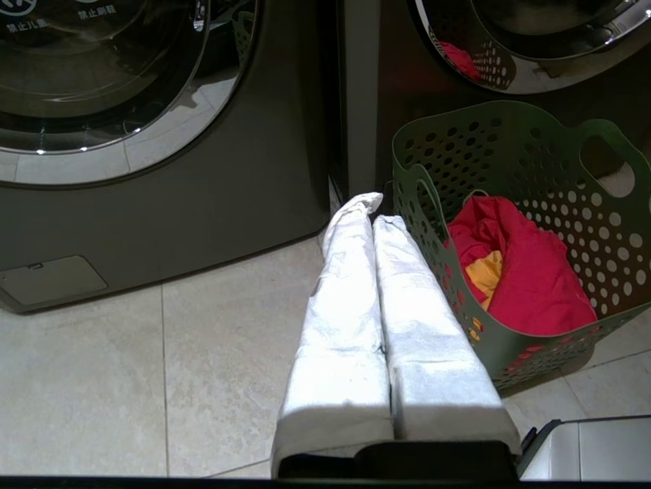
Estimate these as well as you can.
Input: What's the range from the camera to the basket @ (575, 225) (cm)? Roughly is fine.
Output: 71 cm
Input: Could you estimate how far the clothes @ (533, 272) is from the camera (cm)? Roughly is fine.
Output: 69 cm
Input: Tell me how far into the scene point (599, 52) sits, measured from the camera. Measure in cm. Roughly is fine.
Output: 74 cm
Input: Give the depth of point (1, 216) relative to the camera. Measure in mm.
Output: 696 mm
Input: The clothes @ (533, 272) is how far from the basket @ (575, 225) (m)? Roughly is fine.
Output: 0.11 m
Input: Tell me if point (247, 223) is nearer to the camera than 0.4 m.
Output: no
